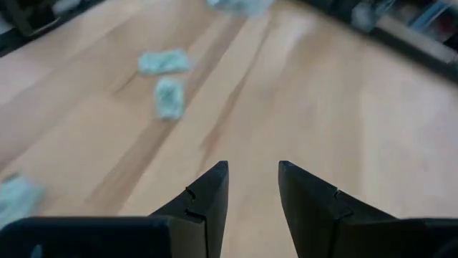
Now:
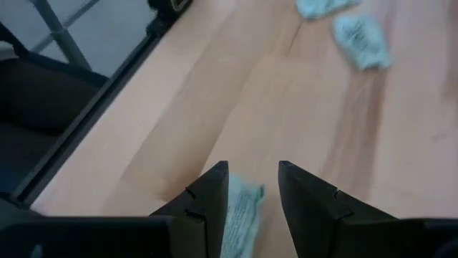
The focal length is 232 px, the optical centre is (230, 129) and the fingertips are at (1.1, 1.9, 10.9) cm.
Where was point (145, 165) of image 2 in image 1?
out of view
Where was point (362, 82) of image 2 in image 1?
[156, 127]
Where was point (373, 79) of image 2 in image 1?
[165, 126]
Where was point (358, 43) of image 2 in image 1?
[166, 100]
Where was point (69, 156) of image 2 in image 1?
out of view
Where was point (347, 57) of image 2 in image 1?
[154, 108]
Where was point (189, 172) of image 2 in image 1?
out of view
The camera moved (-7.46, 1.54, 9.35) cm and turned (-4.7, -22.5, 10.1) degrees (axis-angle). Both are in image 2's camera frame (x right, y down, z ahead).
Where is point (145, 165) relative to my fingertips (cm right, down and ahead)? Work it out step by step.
Same point in image 1: out of view, so can't triangulate
Depth ≈ 15.0 cm
Right of the camera = (x − centre x) × depth / focal length = (145 − 230) × 15.0 / 232 = -5.5 cm
Down from the camera = (y − centre y) × depth / focal length = (165 − 129) × 15.0 / 232 = 2.3 cm
Offset = (right, down, depth) − fingertips = (-5.5, 2.3, 15.0) − (1.1, 1.9, 10.9) = (-6.6, 0.4, 4.1) cm
Would the fingertips close on that exact spot? no
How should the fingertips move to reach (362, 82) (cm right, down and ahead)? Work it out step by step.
Same point in image 1: (156, 127)
Lens distortion: small
Without the rotation = (156, 127) rotated by (4.7, 22.5, -10.1) degrees = (248, 113)
Disparity in x = 248 − 362 = -114 px
Pixels from centre = 248 − 230 = 18 px
Depth = (focal length × move right − pixels from centre × move ahead) / disparity = (232 × (-7.46) − 18 × 9.35) / (-114) = (-1730.72 − 168.3) / (-114) = -1899.02 / (-114) = 16.7 cm
Right of the camera = (x − centre x) × depth / focal length = (362 − 230) × 16.7 / 232 = 9.5 cm
Down from the camera = (y − centre y) × depth / focal length = (82 − 129) × 16.7 / 232 = -3.4 cm
Offset = (right, down, depth) − fingertips = (9.5, -3.4, 16.7) − (1.1, 1.9, 10.9) = (8.4, -5.3, 5.8) cm
Would the fingertips close on that exact spot? no
